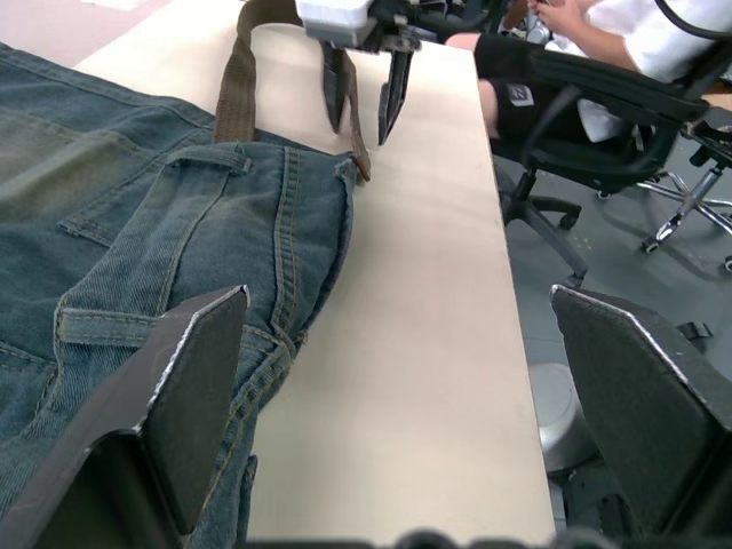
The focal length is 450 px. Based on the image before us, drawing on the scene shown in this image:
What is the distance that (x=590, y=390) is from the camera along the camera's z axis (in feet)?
0.281

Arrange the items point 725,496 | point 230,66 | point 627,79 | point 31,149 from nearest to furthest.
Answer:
1. point 725,496
2. point 31,149
3. point 230,66
4. point 627,79

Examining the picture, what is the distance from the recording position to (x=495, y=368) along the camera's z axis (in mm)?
250

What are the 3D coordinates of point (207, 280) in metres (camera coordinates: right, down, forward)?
(-0.071, 0.006, 0.208)

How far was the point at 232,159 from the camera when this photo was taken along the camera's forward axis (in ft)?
0.984

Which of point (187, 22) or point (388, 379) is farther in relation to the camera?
point (187, 22)

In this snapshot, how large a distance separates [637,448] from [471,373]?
176 millimetres

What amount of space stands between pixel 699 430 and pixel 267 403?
7.05 inches

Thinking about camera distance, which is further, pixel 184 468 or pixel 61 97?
pixel 61 97

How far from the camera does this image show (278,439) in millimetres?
201

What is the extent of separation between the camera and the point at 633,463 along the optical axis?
0.240ft

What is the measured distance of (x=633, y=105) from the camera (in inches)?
34.37

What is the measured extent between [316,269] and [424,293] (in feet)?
0.239

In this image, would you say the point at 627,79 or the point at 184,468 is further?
the point at 627,79

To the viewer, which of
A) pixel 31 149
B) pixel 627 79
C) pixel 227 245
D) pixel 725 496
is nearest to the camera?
pixel 725 496

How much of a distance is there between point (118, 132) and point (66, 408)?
0.729 ft

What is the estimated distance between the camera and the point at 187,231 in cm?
23.6

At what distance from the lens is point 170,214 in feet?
0.838

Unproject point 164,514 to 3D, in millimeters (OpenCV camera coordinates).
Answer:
(-28, 35, 64)

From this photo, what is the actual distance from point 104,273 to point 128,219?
0.073 meters

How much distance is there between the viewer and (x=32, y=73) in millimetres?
372

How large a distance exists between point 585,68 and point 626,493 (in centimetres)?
97.9

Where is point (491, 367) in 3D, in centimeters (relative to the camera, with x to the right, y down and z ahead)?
(7.2, 5.5, 24.9)
